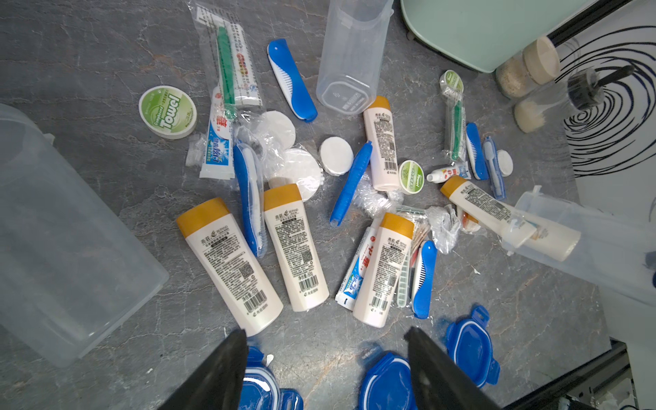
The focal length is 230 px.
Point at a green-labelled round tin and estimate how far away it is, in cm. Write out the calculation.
Position in the image: (167, 111)
Opposite edges: (150, 130), (186, 93)
Apparent span = √((186 - 150)² + (130 - 93)²) = 52 px
True span ≈ 4.7 cm
Depth = focal length · true span / apparent span = 230 · 4.7 / 52 = 20.8 cm
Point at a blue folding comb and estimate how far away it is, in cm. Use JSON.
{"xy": [291, 77], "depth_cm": 27.5}
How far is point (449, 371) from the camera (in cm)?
6.7
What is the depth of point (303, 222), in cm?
23.4
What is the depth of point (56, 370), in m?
0.17
